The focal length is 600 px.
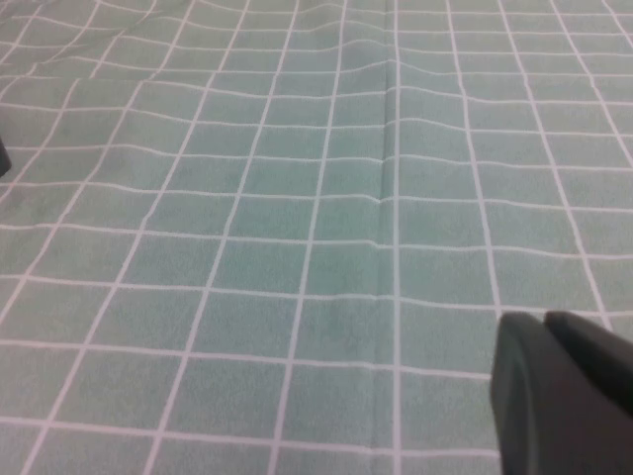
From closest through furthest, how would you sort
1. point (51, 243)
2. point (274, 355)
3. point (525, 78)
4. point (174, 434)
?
point (174, 434) < point (274, 355) < point (51, 243) < point (525, 78)

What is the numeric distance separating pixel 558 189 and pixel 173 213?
224mm

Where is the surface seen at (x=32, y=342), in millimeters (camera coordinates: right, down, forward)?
(-128, 46, 280)

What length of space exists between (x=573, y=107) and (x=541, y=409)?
0.42 m

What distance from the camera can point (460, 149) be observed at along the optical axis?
38.3cm

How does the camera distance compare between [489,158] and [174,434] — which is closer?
[174,434]

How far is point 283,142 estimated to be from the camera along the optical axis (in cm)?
39.7

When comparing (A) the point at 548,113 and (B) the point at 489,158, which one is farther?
(A) the point at 548,113

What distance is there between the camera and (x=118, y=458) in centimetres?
23.7

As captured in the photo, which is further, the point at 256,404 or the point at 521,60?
the point at 521,60

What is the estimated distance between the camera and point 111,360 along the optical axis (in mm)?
271

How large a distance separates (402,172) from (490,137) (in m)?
0.07

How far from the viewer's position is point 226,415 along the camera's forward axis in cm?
24.9

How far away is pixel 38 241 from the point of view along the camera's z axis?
33.1 centimetres

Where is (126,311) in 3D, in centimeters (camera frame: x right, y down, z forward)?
(-8.9, 3.3, 29.3)

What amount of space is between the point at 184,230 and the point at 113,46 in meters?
0.25

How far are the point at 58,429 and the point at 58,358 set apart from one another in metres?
0.04

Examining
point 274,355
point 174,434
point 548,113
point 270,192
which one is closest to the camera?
point 174,434

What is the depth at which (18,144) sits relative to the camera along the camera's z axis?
15.87 inches

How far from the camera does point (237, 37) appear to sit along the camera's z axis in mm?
518

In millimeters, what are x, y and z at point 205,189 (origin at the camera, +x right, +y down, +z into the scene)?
(-63, -33, 362)

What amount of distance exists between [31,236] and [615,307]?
30.6 cm

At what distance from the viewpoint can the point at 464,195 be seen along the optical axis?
0.35 metres
